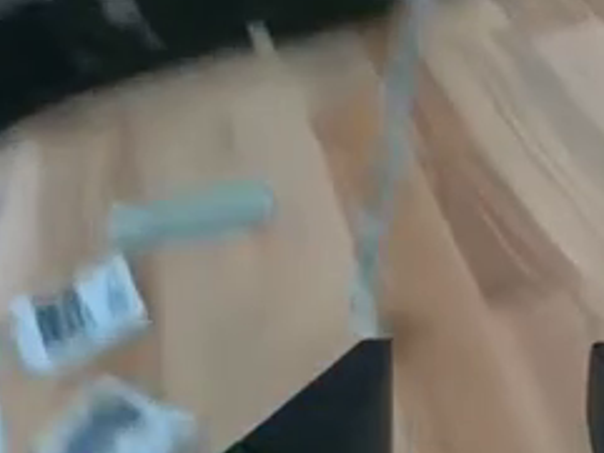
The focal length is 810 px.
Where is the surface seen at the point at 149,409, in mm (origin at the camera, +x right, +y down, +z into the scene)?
(-58, 71, 327)

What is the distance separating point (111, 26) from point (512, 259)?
0.196m

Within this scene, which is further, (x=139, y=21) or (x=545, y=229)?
(x=545, y=229)

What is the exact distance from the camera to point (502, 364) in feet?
0.952

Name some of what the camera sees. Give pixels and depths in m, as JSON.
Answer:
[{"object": "packets", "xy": [81, 316], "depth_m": 0.386}]

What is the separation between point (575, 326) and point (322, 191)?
0.155 meters

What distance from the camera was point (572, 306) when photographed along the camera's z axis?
0.983ft

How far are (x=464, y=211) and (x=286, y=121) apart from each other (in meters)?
0.141

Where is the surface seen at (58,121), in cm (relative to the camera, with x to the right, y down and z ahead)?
(-15.1, -6.7, 54.5)

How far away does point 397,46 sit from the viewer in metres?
0.494

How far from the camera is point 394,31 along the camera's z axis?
512 millimetres

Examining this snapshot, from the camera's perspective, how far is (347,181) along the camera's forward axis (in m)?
0.404

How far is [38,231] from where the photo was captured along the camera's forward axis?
17.78 inches

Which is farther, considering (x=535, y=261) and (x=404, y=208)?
(x=404, y=208)

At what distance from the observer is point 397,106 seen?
1.453 feet

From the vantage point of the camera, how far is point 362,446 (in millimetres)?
79

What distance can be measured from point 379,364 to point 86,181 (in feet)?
1.321

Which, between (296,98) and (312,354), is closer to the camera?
(312,354)
